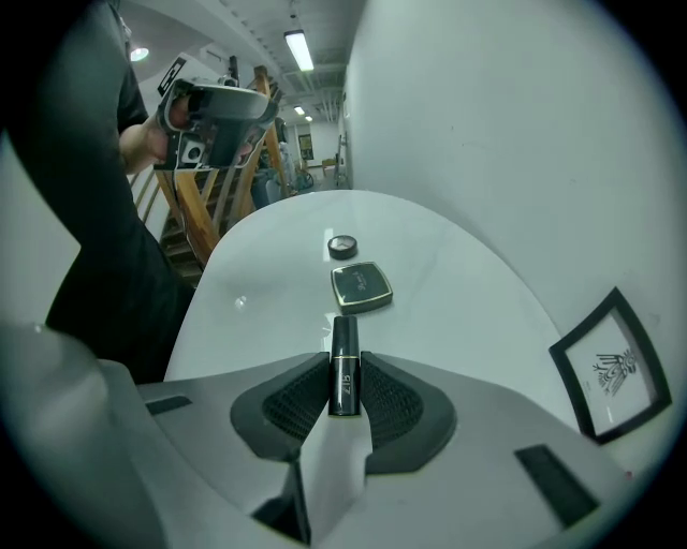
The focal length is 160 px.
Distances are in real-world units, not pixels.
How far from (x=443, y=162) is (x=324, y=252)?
419 mm

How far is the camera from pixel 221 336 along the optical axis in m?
0.171

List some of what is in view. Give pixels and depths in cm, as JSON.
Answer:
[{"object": "black lipstick", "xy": [344, 370], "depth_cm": 10.4}]

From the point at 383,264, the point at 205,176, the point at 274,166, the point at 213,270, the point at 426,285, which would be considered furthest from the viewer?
the point at 274,166

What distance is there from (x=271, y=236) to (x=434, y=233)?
35.2 cm

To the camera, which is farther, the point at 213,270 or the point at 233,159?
the point at 213,270

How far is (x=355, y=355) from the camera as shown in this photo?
0.361ft

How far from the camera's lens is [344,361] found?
107mm

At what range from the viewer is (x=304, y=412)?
0.074m

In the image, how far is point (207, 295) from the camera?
0.734 feet

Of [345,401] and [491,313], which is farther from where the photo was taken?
[491,313]

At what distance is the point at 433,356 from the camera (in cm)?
13.9

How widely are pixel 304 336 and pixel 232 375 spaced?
0.091 meters

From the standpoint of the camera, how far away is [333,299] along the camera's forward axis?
0.666 ft

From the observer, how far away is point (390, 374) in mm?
77

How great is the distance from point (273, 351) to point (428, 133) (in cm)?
66.9

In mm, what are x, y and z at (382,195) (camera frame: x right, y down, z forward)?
(131, -253, 486)

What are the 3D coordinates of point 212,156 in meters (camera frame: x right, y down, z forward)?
(-0.177, -0.161, 0.155)
